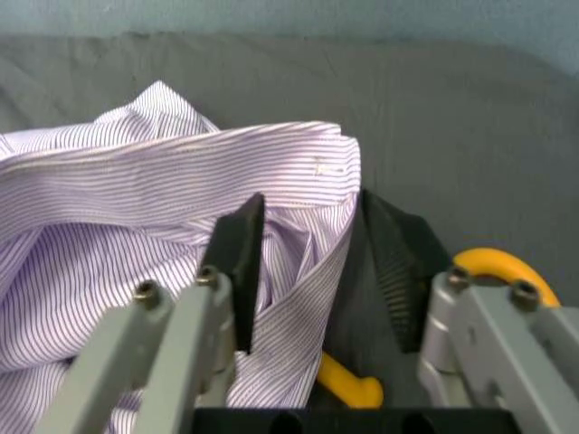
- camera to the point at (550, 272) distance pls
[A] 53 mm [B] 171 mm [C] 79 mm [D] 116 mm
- B
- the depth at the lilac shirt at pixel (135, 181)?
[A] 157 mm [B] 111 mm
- A
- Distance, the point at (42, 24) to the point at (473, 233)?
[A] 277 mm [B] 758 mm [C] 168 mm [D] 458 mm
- D
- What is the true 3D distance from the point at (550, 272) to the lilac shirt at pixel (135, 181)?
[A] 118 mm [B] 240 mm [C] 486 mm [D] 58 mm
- B
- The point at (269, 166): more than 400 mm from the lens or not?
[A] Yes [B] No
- B
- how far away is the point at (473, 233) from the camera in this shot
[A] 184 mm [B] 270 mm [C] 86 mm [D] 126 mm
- A
